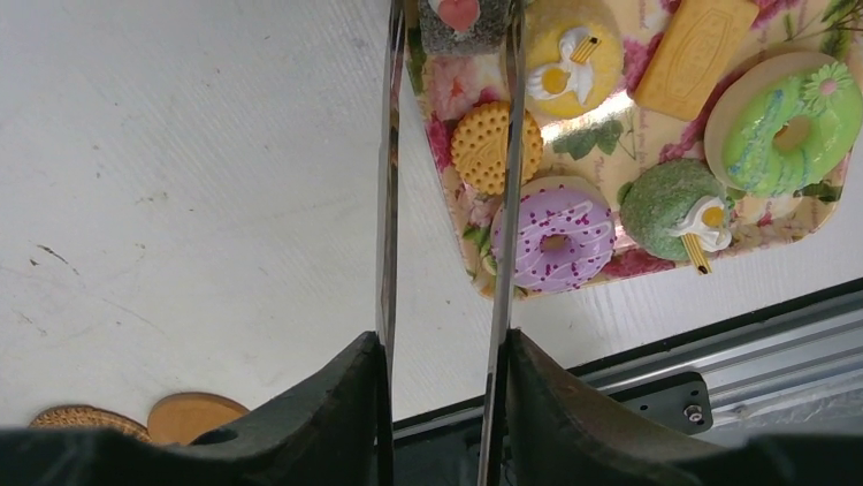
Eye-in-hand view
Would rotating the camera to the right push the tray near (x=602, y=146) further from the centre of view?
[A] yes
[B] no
B
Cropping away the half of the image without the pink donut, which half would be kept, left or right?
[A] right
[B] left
A
